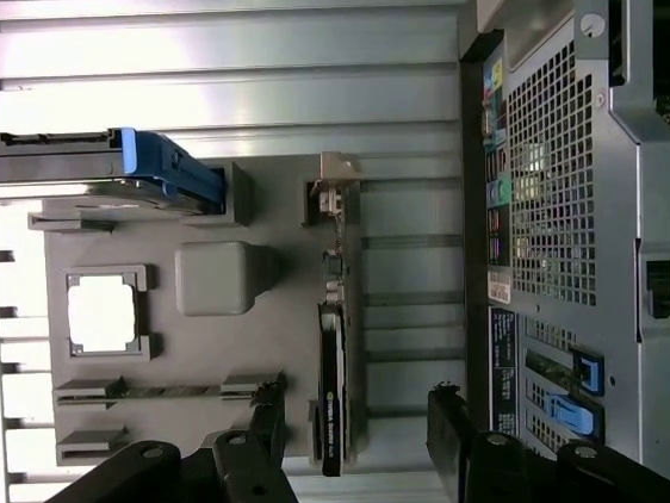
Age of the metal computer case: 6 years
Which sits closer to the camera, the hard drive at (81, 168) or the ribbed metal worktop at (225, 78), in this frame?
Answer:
The hard drive
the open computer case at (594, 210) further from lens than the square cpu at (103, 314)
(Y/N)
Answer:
N
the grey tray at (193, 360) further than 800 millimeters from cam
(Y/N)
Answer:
N
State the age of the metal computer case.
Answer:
6 years
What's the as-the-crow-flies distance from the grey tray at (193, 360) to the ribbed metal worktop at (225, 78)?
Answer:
197 millimeters
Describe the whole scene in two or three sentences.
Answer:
A grey tray with molded holders sits on a ribbed metal surface, holding computer parts that include a drive in a blue bracket, a square chip and an upright card. To the right is a metal computer case with a perforated panel and blue latches. Black gripper fingers reach in from the bottom edge.
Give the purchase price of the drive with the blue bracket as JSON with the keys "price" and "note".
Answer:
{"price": null, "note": "The photo doesn't show what the drive cost, so I can't tell."}
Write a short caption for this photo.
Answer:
Computer parts in a grey tray beside a metal case
